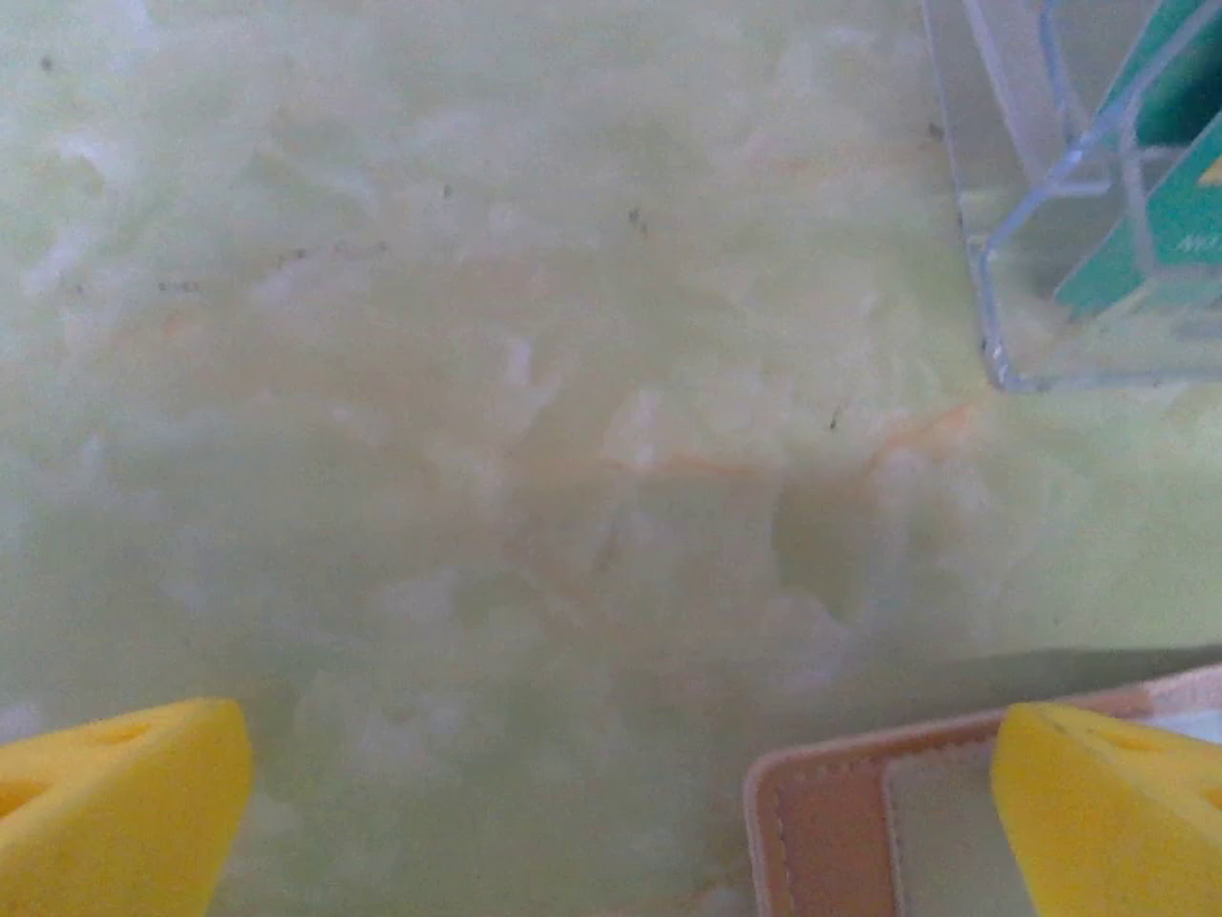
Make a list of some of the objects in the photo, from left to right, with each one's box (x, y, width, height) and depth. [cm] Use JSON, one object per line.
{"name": "brown leather wallet", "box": [745, 665, 477, 252], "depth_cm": 10.2}
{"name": "clear plastic container", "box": [924, 0, 298, 392], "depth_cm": 10.7}
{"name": "green card", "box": [1056, 117, 166, 198], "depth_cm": 10.0}

